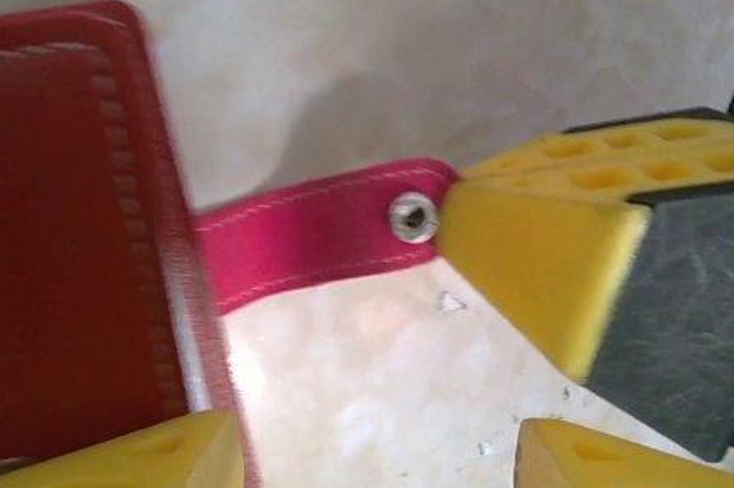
Please report the distance between the fingertips and the red card holder at [32, 308]. Answer in cm.
approximately 5 centimeters
